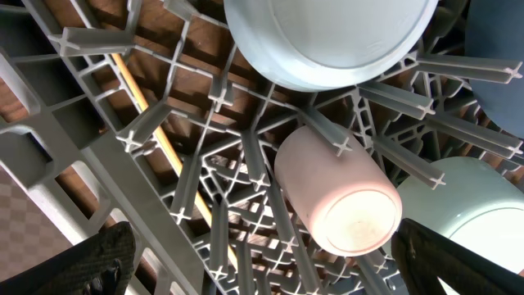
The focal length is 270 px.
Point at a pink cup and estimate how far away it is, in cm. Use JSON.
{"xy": [340, 192], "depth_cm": 14.9}
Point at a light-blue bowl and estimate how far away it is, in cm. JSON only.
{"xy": [327, 37], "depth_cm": 12.9}
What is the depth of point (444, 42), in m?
0.22
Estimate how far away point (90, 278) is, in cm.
7.4
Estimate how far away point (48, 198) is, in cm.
14.0
